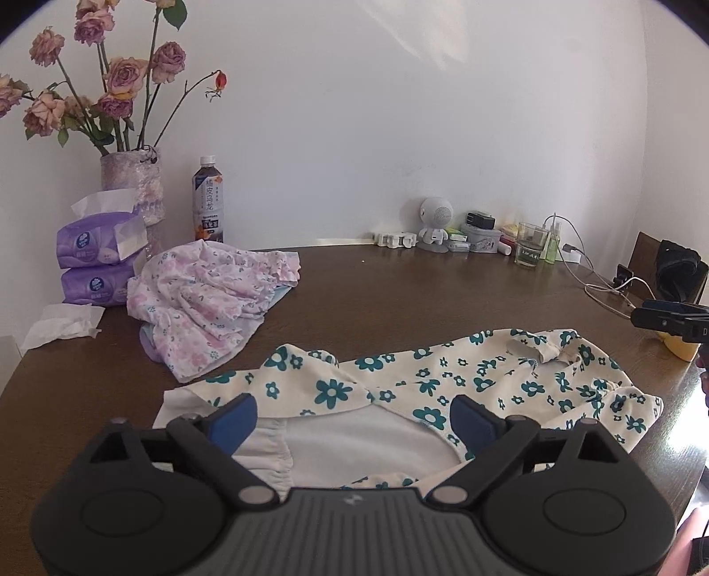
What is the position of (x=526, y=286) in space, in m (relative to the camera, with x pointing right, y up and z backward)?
(0.373, 0.076, -0.646)

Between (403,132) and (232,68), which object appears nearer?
(232,68)

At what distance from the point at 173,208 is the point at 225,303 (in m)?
0.375

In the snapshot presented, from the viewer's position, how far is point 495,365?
366mm

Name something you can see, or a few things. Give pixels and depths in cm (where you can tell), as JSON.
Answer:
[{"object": "drink bottle", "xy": [208, 199], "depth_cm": 55.5}, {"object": "dark wooden table", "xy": [421, 292], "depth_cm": 55.6}, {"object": "yellow mug", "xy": [678, 348]}, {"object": "crumpled pink floral garment", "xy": [208, 301], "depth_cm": 38.1}]

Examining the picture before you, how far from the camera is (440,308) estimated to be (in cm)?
50.6

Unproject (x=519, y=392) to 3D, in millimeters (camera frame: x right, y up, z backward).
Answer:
(184, -80, -331)

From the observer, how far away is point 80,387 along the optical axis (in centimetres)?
26.8

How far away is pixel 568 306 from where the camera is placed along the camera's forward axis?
1.880ft

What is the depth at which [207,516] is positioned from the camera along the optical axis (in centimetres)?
5.0

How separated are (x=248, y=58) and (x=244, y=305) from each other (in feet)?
1.747

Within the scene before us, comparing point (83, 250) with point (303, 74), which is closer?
point (83, 250)

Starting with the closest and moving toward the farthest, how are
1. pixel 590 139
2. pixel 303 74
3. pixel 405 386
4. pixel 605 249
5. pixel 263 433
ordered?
pixel 263 433
pixel 405 386
pixel 303 74
pixel 590 139
pixel 605 249

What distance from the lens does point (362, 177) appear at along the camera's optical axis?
0.714 m

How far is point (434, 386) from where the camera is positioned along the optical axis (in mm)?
328

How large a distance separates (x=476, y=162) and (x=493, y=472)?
912 millimetres

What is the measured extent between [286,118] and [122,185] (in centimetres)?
36.0

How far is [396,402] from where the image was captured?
1.001ft
